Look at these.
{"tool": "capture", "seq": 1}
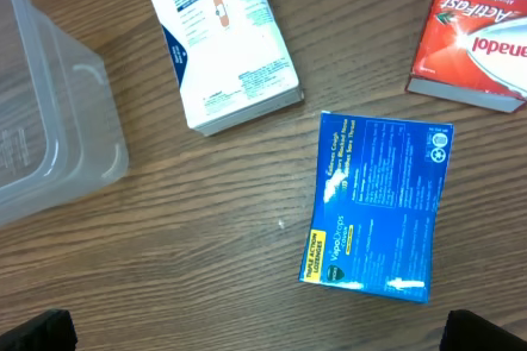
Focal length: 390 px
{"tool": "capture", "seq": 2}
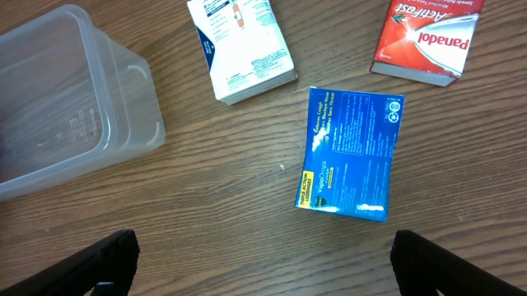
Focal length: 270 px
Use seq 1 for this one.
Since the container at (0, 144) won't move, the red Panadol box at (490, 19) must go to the left in the image to meet it.
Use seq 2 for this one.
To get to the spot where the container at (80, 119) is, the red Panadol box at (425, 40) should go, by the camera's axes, 36.8 cm left, 5.5 cm down and 11.4 cm forward.
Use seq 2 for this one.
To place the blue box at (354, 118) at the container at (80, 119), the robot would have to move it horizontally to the left in the image.
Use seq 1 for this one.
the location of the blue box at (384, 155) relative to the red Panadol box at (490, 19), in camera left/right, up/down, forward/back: 6.2 cm left, 8.1 cm down and 0.9 cm forward
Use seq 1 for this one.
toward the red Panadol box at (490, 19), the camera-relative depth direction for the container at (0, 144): closer
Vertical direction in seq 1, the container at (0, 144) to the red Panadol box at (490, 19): up.
